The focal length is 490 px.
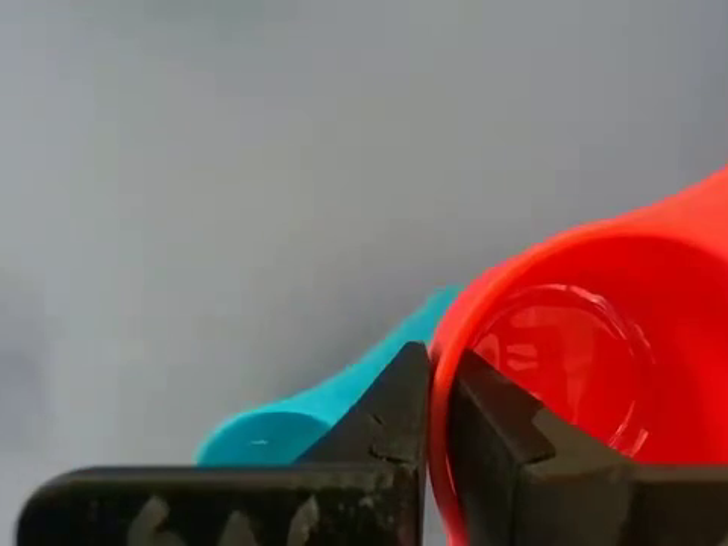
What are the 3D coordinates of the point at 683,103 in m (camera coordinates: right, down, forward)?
(0.141, -0.075, 0.208)

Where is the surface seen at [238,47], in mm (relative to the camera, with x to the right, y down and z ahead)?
(-56, -101, 222)

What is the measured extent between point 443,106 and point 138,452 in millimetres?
210

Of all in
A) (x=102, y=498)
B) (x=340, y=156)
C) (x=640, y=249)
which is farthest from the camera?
(x=340, y=156)

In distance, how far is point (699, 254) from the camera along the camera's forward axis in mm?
99

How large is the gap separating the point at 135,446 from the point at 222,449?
0.064 meters

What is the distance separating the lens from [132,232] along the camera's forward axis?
22.8cm

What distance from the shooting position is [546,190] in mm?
213

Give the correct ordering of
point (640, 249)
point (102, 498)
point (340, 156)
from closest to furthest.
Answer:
point (102, 498)
point (640, 249)
point (340, 156)

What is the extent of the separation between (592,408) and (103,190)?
0.218 m

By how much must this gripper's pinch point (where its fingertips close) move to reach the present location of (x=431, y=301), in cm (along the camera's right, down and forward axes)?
(1.4, -0.8, 10.4)

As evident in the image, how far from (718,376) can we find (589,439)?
0.242 feet

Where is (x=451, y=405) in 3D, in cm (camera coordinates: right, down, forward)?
(1.6, 2.3, 8.6)

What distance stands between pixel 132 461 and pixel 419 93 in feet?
0.700

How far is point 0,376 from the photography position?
0.773 ft

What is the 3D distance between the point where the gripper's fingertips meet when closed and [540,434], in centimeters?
4.6

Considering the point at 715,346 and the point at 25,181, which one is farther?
the point at 25,181

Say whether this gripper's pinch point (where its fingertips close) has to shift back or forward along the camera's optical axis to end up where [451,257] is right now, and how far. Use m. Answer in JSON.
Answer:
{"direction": "forward", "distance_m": 0.109}

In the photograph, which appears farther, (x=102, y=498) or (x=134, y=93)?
(x=134, y=93)

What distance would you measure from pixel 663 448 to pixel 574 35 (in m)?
0.175

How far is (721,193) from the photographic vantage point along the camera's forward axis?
10.1cm

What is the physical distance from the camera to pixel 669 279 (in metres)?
0.108

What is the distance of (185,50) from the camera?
0.736 feet

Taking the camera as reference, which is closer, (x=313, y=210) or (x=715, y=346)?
(x=715, y=346)

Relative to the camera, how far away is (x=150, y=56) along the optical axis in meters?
0.226

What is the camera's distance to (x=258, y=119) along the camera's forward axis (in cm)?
22.2

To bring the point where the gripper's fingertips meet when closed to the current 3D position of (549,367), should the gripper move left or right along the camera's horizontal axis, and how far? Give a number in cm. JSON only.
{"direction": "right", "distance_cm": 3.1}
